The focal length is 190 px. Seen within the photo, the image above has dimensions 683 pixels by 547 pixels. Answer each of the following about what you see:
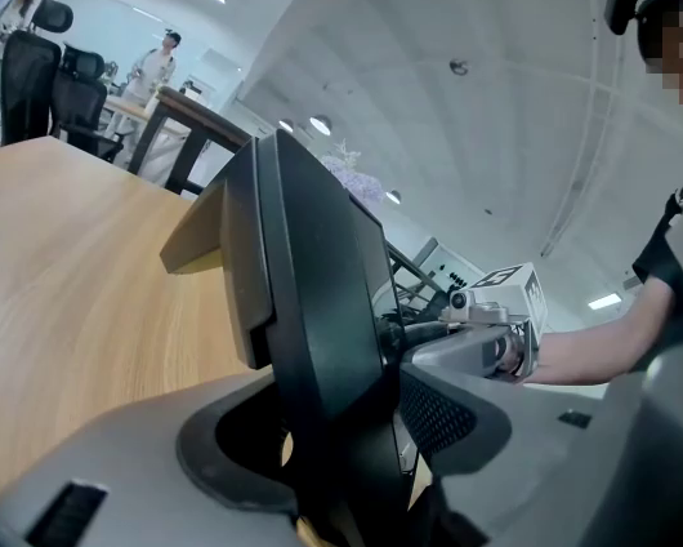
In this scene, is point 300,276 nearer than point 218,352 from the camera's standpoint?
Yes

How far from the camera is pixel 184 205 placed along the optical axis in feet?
1.50

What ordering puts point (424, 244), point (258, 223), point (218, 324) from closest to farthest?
point (258, 223)
point (218, 324)
point (424, 244)

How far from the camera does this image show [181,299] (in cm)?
24.6

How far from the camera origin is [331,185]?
0.12 m

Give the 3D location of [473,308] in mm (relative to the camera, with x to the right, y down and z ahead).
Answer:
(130, 35, 169)

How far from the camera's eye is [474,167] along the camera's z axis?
3.27m

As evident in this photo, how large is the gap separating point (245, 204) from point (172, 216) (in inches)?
18.94

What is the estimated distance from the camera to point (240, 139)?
0.52 metres

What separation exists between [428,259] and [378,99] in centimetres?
533.7

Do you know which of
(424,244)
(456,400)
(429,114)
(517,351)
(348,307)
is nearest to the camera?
(456,400)

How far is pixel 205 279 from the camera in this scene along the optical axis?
1.037 feet

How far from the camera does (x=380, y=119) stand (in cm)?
365.3

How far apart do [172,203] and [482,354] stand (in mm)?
684

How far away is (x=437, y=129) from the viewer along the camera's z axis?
3.07 m

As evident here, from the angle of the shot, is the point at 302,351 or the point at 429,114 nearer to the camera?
the point at 302,351

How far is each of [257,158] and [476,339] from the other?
0.17 meters

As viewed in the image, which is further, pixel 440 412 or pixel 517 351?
pixel 517 351

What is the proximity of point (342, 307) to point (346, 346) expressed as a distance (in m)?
0.02

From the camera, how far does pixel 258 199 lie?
8.3 cm

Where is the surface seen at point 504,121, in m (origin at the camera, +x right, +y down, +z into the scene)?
(2.437, -2.292, 1.945)

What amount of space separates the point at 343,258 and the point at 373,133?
5443 mm

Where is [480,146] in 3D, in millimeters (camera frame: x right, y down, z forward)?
(2529, -2343, 2738)
